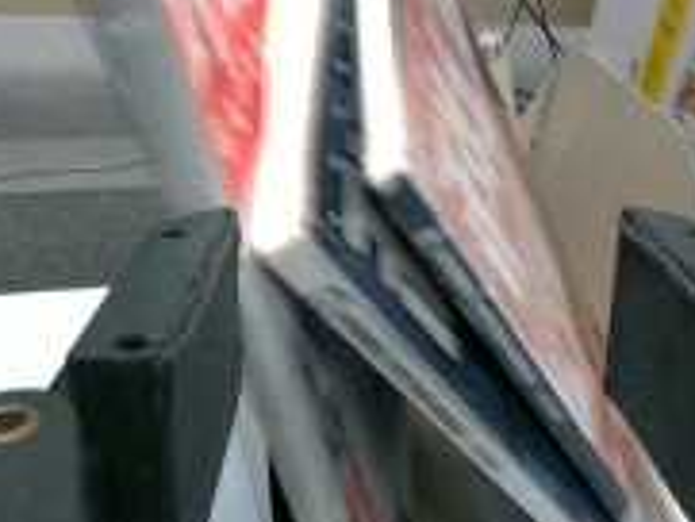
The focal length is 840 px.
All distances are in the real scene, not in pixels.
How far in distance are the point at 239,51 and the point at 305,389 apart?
0.058 m

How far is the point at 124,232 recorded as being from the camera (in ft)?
5.098

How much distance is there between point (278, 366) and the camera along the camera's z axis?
0.111 m

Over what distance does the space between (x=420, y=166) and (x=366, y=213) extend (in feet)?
0.044

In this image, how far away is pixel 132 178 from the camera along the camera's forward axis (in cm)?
169.4

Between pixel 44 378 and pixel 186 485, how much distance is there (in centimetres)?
30.5

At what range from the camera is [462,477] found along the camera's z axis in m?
0.345

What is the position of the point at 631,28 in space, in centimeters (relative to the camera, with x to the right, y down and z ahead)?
(11.1, -9.1, 31.9)

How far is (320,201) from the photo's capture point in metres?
0.118

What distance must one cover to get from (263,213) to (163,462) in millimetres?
45

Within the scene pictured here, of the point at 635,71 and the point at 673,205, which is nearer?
the point at 673,205

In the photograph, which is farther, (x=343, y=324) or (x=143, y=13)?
(x=343, y=324)

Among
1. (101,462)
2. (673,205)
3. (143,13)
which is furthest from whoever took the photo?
(673,205)

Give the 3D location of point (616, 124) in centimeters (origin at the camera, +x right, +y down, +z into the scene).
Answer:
(10.4, -5.3, 31.9)

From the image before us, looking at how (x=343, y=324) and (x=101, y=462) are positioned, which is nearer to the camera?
(x=101, y=462)

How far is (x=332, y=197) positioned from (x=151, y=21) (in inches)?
1.91

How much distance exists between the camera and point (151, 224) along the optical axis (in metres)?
1.581

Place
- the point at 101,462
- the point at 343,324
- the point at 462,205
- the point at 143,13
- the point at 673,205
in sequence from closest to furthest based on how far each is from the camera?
the point at 101,462
the point at 143,13
the point at 343,324
the point at 462,205
the point at 673,205

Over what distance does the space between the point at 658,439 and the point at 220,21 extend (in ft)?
0.293

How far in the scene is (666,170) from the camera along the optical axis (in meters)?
0.294

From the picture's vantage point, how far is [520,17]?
1.729m

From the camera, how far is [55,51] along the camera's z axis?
207.9cm

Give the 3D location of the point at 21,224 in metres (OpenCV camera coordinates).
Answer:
(-0.592, -0.068, 1.518)
